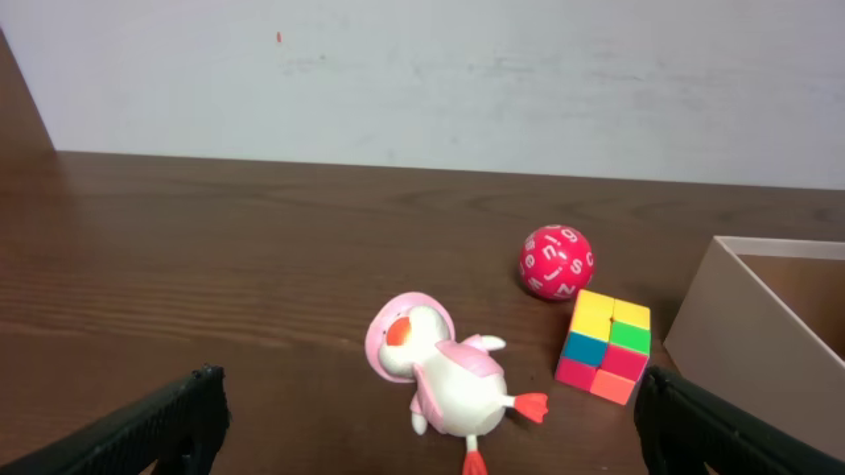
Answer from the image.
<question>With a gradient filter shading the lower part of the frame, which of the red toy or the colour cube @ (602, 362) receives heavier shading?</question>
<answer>the colour cube</answer>
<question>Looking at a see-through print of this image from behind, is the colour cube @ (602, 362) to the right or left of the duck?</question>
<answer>left</answer>
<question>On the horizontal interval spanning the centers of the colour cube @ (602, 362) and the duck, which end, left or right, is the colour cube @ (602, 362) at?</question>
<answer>right</answer>
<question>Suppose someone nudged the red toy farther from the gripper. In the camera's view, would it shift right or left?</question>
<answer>right</answer>
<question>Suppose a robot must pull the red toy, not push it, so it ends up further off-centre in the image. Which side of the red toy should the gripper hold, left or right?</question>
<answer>right</answer>
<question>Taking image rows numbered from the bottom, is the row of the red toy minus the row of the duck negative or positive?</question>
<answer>positive</answer>
